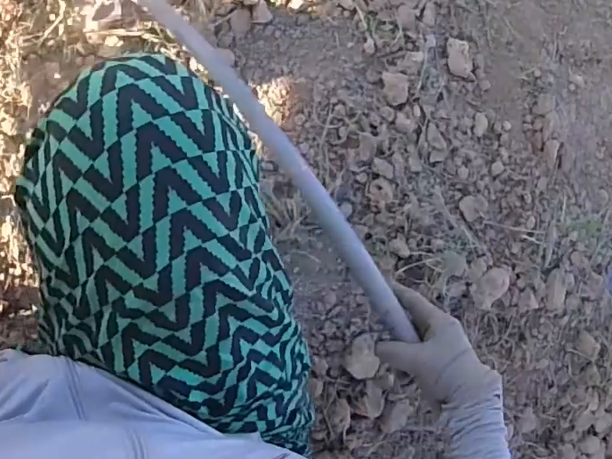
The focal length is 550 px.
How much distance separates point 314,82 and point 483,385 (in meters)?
0.470

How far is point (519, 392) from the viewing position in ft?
3.023

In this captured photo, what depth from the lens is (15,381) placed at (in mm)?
339

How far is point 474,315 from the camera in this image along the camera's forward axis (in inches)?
33.91

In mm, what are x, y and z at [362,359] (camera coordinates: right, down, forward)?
(87, 181, 763)

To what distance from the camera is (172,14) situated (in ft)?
2.055

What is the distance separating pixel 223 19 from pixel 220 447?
1.899 feet

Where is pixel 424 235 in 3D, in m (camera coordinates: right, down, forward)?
(0.178, 0.012, 0.804)

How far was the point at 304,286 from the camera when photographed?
786 mm

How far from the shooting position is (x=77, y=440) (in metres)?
0.247

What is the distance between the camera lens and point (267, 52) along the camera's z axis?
742 mm

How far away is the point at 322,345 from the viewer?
77.8 centimetres

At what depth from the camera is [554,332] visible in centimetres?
93.2

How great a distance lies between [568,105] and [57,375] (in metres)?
0.949

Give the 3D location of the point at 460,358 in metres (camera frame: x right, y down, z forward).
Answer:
(0.158, 0.125, 0.518)
